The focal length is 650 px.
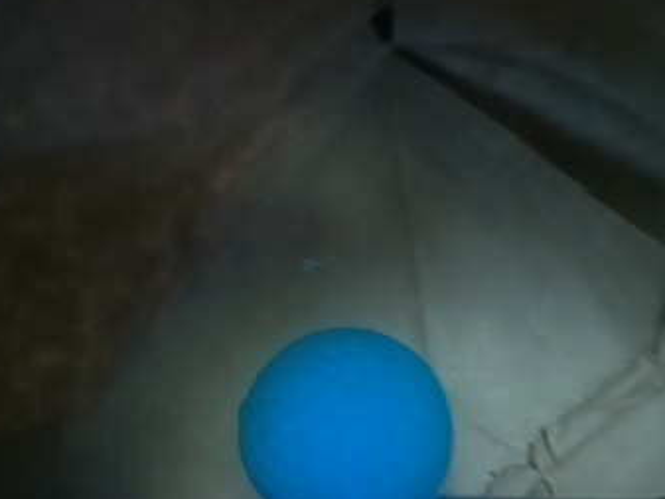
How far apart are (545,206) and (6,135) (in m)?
0.108

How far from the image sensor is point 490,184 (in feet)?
0.489

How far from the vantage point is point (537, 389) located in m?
0.138

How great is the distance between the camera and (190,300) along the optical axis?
157mm

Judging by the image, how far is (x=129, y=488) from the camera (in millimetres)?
150

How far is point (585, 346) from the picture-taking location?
0.138 meters

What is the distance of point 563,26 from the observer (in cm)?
12.8

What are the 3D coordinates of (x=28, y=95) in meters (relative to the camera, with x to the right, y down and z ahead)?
(-0.049, -0.025, 0.107)

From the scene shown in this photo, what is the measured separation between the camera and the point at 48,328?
14.1 centimetres

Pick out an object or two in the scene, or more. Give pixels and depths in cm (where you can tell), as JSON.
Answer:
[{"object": "paper bag", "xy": [541, 243], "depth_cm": 14.4}, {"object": "blue ball", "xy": [344, 432]}]

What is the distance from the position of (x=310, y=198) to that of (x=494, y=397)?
0.206 ft

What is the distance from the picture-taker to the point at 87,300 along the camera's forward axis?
146mm

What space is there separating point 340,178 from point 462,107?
0.033m

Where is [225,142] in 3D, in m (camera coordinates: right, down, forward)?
(-0.023, -0.023, 0.143)

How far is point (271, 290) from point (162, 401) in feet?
0.122
